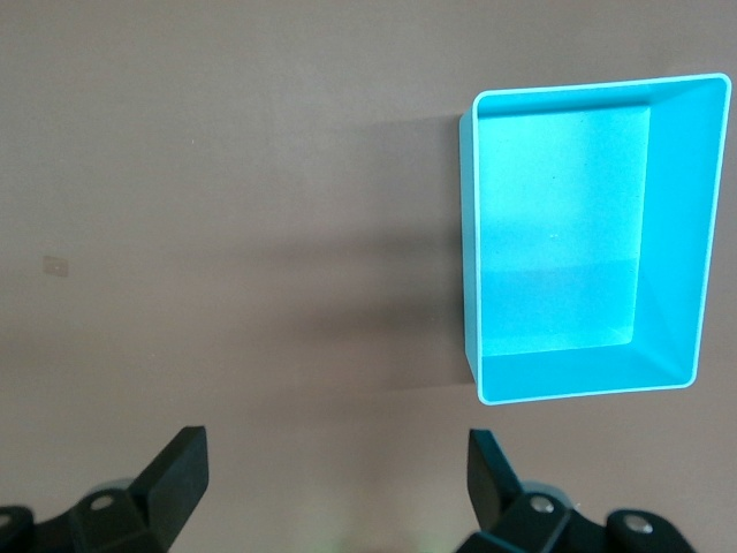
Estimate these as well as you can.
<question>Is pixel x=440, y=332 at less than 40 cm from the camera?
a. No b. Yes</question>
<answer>a</answer>
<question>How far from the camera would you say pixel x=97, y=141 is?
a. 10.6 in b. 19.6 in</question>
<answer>b</answer>
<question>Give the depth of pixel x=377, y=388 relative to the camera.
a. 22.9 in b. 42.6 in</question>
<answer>a</answer>
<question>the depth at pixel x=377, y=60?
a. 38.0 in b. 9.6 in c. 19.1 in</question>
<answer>c</answer>
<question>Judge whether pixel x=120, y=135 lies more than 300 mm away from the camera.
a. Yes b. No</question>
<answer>a</answer>
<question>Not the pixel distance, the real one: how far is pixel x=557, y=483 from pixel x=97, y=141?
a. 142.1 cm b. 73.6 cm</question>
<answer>b</answer>
